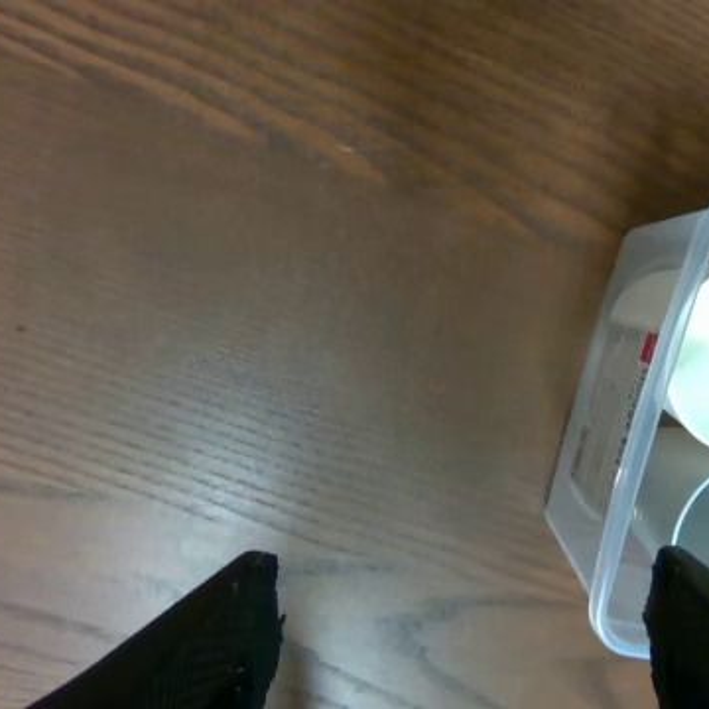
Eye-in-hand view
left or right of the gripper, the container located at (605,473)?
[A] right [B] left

[A] right

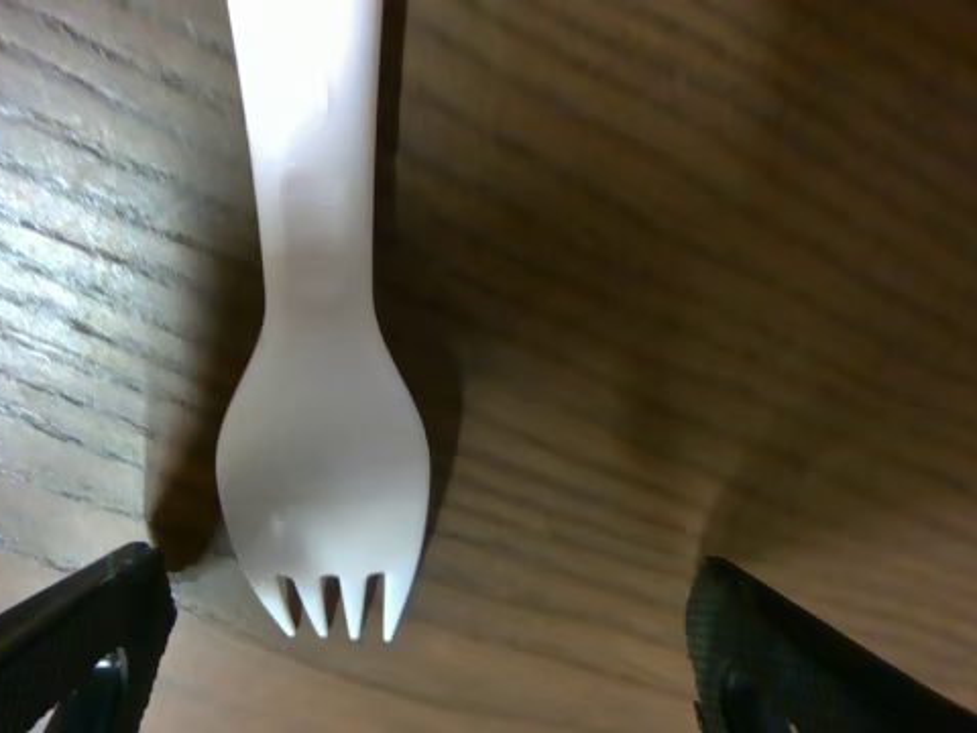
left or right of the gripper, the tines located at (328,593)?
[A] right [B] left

[B] left

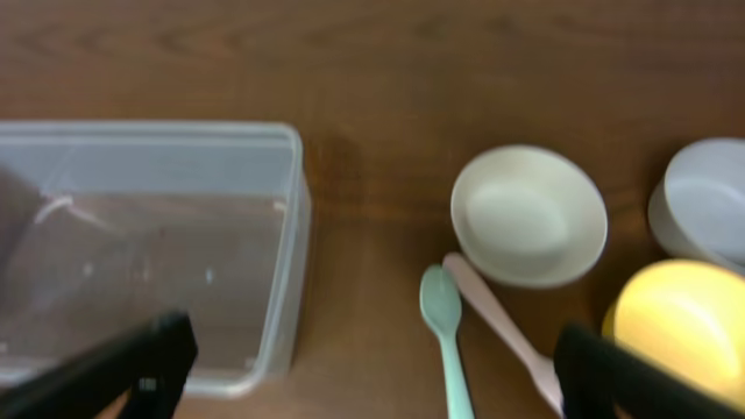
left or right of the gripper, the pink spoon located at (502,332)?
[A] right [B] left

[A] right

